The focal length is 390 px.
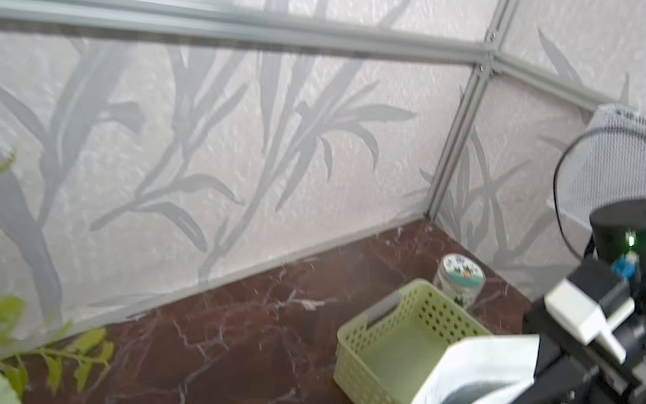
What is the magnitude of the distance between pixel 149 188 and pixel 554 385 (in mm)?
520

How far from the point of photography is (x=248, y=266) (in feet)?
2.430

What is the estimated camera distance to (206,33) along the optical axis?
46.3 cm

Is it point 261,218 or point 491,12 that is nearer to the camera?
point 261,218

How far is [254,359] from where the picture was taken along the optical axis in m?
0.562

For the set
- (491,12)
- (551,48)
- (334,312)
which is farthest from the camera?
(491,12)

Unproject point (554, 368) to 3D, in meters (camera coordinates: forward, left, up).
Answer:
(0.296, -0.188, -0.126)

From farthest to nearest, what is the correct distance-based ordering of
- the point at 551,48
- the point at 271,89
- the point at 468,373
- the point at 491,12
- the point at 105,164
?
the point at 491,12, the point at 551,48, the point at 271,89, the point at 105,164, the point at 468,373

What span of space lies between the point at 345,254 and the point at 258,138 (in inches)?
11.70

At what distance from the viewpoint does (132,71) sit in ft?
1.572

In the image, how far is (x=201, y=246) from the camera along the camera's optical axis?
65.9 cm

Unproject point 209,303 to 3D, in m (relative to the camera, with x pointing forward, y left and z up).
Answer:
(0.630, 0.175, -0.151)

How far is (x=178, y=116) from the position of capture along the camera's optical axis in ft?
1.759

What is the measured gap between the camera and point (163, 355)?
0.544 m

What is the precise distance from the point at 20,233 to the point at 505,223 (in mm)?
878

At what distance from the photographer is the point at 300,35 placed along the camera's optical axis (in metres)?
0.538

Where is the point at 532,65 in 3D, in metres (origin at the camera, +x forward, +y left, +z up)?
(0.778, -0.432, 0.262)

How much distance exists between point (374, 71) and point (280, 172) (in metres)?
0.237

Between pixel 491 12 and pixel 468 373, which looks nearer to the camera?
pixel 468 373

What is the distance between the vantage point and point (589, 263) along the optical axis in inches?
10.36

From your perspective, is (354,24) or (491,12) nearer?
(354,24)

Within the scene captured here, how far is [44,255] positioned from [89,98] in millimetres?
197
